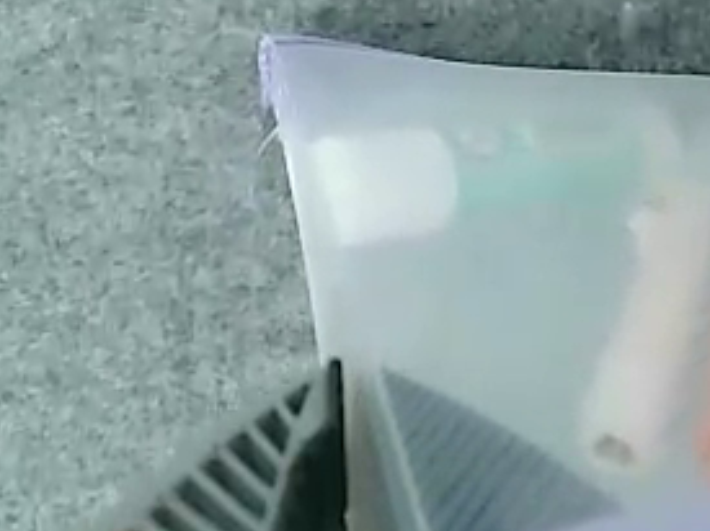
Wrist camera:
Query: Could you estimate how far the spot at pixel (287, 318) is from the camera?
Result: 27.8 cm.
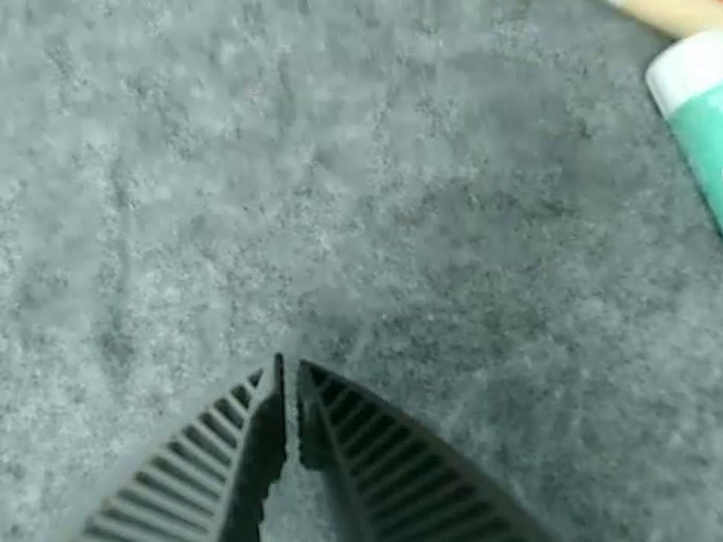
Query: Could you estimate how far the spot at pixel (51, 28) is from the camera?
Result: 17.8 cm.
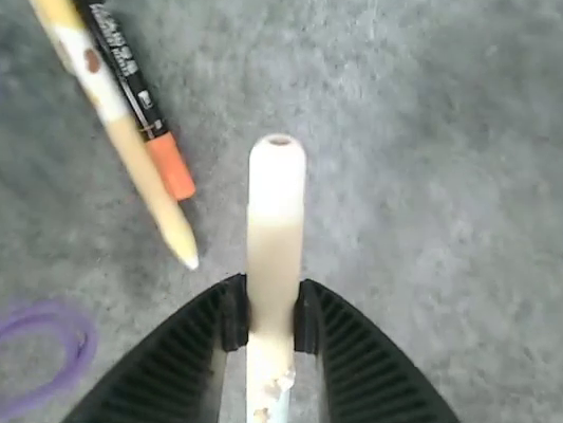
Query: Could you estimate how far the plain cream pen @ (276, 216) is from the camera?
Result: 11.4 cm.
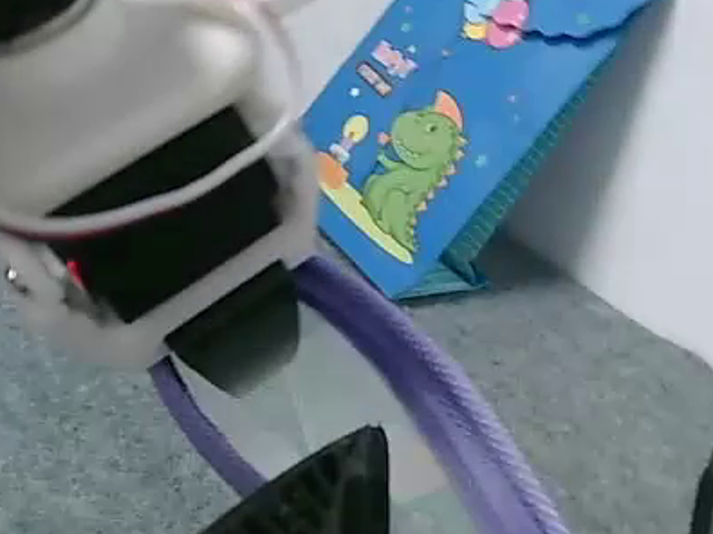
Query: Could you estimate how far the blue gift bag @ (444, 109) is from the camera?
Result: 53.9 cm.
